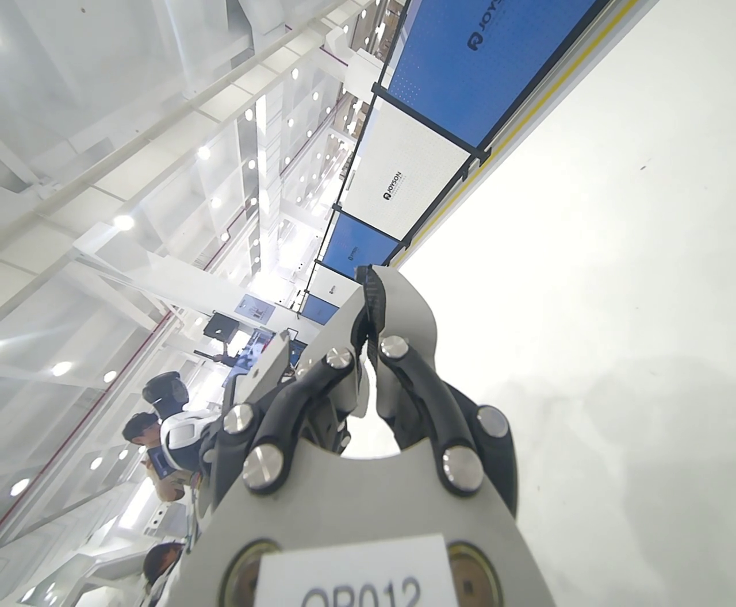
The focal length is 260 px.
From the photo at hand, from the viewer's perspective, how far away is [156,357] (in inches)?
180.51

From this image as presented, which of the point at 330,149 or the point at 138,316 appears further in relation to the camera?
the point at 330,149

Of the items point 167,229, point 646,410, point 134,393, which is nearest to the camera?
point 646,410

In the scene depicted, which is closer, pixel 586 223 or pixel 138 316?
pixel 586 223

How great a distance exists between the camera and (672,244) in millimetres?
155

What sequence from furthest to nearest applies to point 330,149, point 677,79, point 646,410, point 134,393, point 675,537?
point 330,149 → point 134,393 → point 677,79 → point 646,410 → point 675,537

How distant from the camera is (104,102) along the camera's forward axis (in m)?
2.596

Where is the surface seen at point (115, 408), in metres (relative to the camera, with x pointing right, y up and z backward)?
(-4.412, -2.022, -4.169)

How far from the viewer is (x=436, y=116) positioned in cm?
98.4

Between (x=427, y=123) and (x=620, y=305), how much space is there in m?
1.060

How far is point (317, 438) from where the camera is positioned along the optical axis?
0.258ft

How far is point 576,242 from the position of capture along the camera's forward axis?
22.1 cm

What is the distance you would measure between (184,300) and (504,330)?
445.6 centimetres

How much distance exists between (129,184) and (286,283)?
3.171 metres

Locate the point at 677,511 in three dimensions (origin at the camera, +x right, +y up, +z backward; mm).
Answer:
(125, -98, -108)

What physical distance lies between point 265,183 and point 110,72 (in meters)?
2.449

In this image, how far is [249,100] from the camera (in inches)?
136.50

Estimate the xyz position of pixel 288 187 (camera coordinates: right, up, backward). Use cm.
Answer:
(-208.6, 206.9, -546.8)

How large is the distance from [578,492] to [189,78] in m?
4.826

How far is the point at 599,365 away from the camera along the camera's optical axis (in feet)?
0.536

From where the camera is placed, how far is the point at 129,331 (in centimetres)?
419.8

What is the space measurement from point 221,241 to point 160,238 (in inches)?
45.43

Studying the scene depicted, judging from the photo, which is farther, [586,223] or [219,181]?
[219,181]
